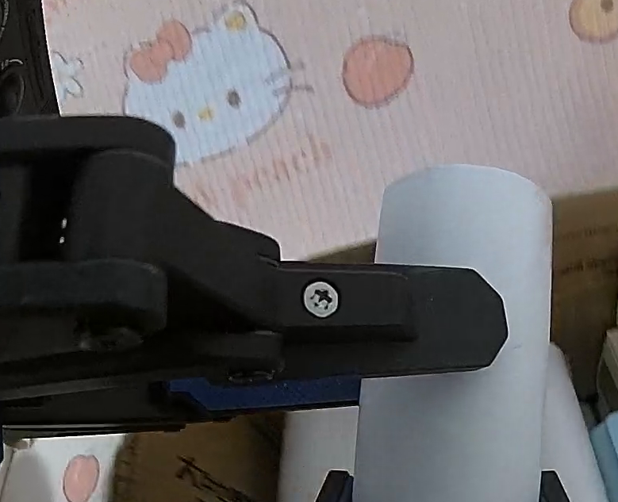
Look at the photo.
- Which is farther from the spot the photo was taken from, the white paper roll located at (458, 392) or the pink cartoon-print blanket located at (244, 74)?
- My answer is the pink cartoon-print blanket.
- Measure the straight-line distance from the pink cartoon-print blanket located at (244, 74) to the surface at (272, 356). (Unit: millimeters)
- Around 419 millimeters.
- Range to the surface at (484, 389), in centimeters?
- Maybe 9 centimeters.
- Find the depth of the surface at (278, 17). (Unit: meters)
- Its depth is about 0.41 meters.
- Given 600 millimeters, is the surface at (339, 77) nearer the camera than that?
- yes
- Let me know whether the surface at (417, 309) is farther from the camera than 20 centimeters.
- no
